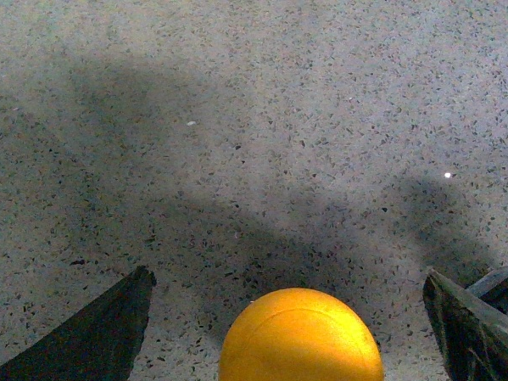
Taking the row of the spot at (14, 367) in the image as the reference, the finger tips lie above it.
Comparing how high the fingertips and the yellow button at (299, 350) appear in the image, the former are higher.
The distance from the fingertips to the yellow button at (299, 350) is 1.0 inches.
